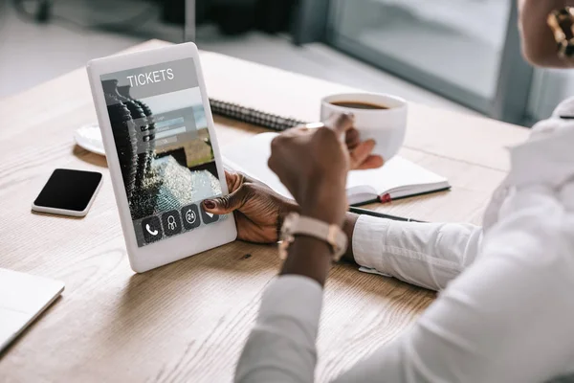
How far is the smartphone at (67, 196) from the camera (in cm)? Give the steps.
Edges: (32, 211), (102, 174)
Actual span across the view ≈ 12.8 cm
Span in pixels = √((102 - 32)² + (211 - 174)²) = 79 px
Focal length ≈ 760 px
Distance from the camera = focal length · actual span / span in pixels = 760 · 12.8 / 79 = 123.1 cm
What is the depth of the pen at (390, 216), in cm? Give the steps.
Edges: (349, 209), (425, 222)
Actual span across the view ≈ 12.5 cm
Span in pixels = √((425 - 349)² + (222 - 209)²) = 77 px
Distance from the camera = focal length · actual span / span in pixels = 760 · 12.5 / 77 = 123.4 cm
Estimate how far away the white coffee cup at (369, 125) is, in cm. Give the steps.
Edges: (319, 119), (407, 119)
Actual span across the view ≈ 11.9 cm
Span in pixels = 407 - 319 = 88 px
Distance from the camera = focal length · actual span / span in pixels = 760 · 11.9 / 88 = 102.8 cm
